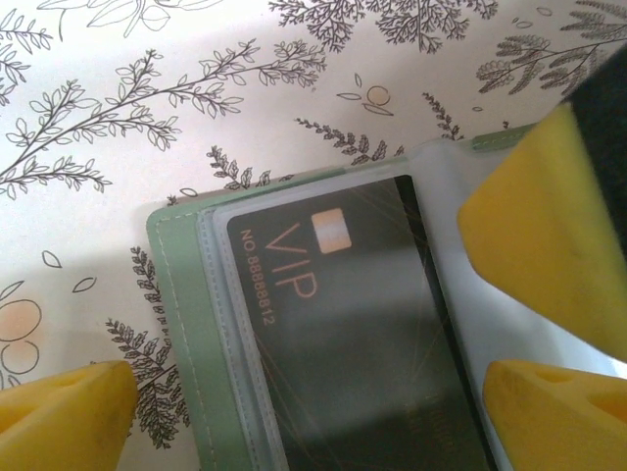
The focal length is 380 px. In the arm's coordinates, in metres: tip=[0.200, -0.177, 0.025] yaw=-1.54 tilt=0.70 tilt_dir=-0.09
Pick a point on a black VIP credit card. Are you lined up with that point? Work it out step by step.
Black VIP credit card: pixel (362, 335)
Spot straight below the gripper: (323, 375)
Error right in the picture: about 0.010 m
Error up in the picture: about 0.010 m
Picture right, in the arm's axes = (cos(yaw), sin(yaw)) = (cos(-1.54), sin(-1.54)) = (0.031, -1.000)
Picture up, in the arm's axes = (-sin(yaw), cos(yaw)) = (1.000, 0.031)
Move = error right * picture right + error up * picture up = 0.010 * (0.031, -1.000) + 0.010 * (1.000, 0.031) = (0.010, -0.010) m
New position = tip + move = (0.200, -0.177) + (0.010, -0.010) = (0.210, -0.187) m
Distance to move = sqrt(0.010^2 + (-0.010)^2) = 0.014 m
Lined up (within 0.02 m)? 0.014 < 0.02, so yes
